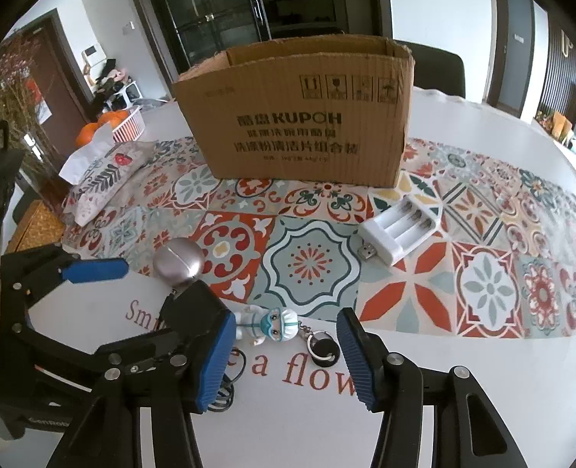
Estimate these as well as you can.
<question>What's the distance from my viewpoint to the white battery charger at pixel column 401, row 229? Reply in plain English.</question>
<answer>I'd estimate 206 mm.</answer>
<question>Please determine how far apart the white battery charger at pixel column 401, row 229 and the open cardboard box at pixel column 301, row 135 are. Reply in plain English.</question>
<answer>approx 132 mm</answer>
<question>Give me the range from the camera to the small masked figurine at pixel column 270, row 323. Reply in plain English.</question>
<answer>158 mm.</answer>
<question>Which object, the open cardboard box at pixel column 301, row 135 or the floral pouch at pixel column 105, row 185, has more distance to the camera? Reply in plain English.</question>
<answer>Farther: the floral pouch</answer>
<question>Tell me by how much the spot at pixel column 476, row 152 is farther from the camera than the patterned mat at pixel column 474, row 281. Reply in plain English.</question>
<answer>It's 109 mm deeper.</answer>
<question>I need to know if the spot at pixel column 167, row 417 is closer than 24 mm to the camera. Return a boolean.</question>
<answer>False</answer>
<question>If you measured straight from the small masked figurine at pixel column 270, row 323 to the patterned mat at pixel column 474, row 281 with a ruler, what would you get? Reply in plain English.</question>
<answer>roughly 189 mm</answer>
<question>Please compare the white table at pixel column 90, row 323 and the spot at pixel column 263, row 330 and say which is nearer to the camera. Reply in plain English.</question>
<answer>The spot at pixel column 263, row 330 is closer to the camera.</answer>
